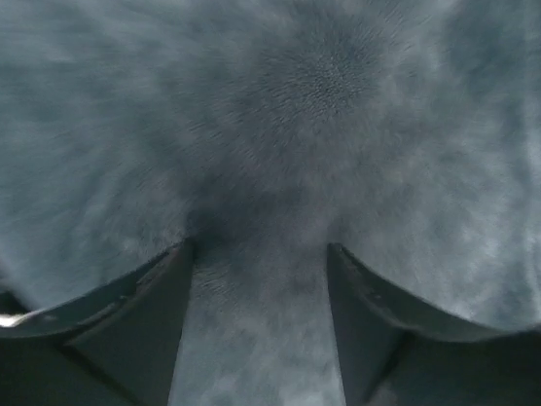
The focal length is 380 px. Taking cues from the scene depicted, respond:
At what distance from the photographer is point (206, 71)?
0.439ft

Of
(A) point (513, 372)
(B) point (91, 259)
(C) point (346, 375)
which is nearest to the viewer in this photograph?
(A) point (513, 372)

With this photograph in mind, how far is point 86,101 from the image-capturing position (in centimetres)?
13.8

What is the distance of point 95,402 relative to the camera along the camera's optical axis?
71mm

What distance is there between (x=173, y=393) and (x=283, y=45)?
164 millimetres

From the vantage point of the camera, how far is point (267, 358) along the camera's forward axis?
6.90 inches

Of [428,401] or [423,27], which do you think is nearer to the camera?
[428,401]

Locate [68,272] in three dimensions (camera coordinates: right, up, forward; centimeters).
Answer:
(-8.6, -2.9, 16.2)

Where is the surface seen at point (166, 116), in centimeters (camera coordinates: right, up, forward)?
(-3.8, 3.1, 13.9)

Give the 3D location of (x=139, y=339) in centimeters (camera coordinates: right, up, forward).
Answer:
(-3.2, -3.3, 9.2)

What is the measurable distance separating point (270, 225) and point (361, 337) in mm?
70

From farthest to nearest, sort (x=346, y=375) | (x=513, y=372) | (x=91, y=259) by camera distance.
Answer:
(x=91, y=259)
(x=346, y=375)
(x=513, y=372)

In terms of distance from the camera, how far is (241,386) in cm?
18.1

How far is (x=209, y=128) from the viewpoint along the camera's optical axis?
0.141 m

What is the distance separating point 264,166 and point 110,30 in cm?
7.0

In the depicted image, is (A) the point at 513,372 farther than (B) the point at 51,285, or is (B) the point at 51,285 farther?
(B) the point at 51,285

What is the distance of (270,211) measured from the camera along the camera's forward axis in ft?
0.495

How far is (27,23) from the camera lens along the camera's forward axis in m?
0.127

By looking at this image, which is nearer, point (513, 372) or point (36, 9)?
point (513, 372)

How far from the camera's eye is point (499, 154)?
0.140 metres

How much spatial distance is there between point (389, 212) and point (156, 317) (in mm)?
92

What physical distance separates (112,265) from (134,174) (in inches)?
1.66

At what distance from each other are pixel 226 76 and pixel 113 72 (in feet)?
0.129
